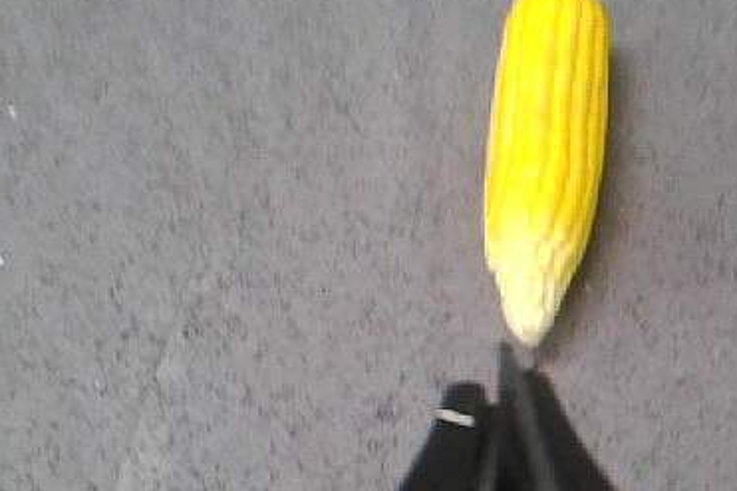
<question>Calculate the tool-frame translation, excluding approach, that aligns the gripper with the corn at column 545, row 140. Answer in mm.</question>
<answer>right: 18 mm, then down: 44 mm</answer>
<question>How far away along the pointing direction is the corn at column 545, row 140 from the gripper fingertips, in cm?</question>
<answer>25.9 cm</answer>
